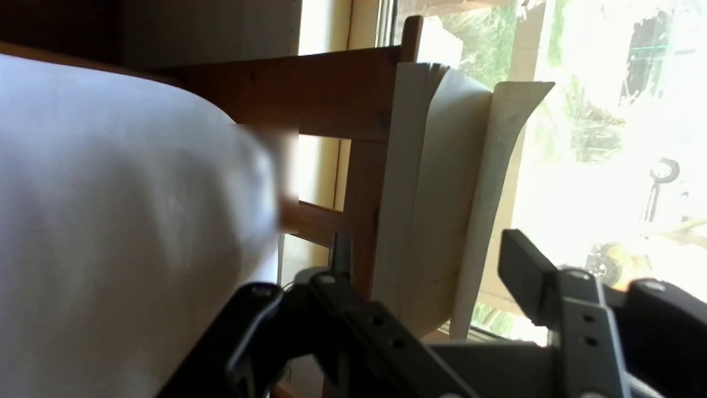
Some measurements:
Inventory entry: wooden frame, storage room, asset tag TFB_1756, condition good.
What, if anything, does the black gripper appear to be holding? Nothing visible
How distant is the spot at pixel x=442, y=205 from the point at x=274, y=64 (millimeters)? 231
What's the range from the camera to the spot at pixel x=442, y=205 (millimeters)? 302
So how far away from us is the point at x=349, y=115 in this picture (millimeters)? 345
Does the point at x=28, y=365 appear closer to the camera than the point at x=641, y=47 in this picture? Yes.
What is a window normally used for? It is used to let daylight into a room and to allow people to see outside.
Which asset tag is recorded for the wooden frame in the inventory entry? TFB_1756
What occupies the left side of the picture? It is a smooth, pale white object with a curved edge, resembling a sheet of paper or fabric.
